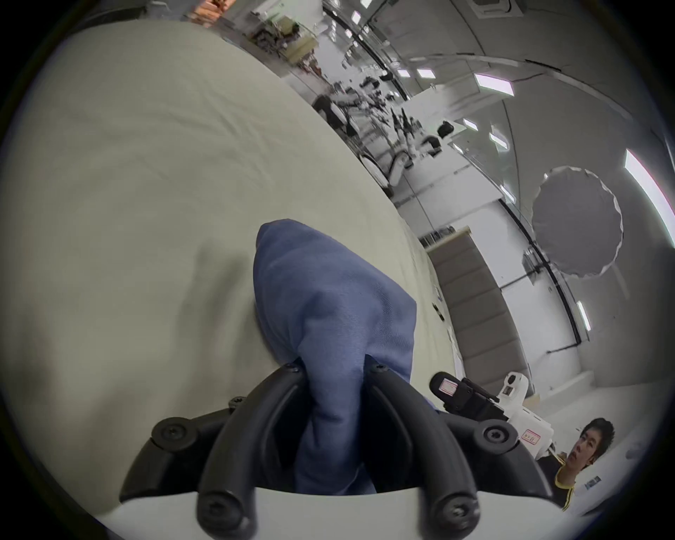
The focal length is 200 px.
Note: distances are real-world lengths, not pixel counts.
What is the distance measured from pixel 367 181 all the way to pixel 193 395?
813 mm

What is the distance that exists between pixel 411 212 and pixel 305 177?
333.5 centimetres

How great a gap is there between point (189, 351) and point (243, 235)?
0.346 feet

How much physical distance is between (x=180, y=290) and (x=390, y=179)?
284.0 centimetres

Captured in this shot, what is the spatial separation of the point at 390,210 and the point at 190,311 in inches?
35.40

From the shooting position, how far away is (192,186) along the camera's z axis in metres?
0.130

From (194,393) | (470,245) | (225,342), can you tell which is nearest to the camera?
(194,393)

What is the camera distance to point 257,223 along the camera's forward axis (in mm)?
179

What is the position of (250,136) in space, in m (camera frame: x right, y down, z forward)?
(-0.125, -0.194, 0.228)

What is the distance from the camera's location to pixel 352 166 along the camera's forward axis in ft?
2.155

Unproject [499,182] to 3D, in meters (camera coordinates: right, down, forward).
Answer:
(7.390, -4.063, 6.597)

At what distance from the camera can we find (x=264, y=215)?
0.626 ft

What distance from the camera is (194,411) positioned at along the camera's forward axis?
0.075m

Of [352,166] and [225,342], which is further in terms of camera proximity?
[352,166]

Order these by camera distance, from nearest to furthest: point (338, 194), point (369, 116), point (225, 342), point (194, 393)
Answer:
point (194, 393), point (225, 342), point (338, 194), point (369, 116)

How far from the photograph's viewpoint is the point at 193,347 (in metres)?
0.093

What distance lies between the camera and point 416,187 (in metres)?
3.402

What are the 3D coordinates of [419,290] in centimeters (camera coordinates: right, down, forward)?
(27.2, 6.6, 62.8)

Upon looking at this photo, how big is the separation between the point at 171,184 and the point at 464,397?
406 millimetres

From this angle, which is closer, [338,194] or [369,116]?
[338,194]

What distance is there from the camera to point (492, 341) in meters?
0.803

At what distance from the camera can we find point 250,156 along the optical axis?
21.0 centimetres

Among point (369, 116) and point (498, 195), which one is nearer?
point (498, 195)
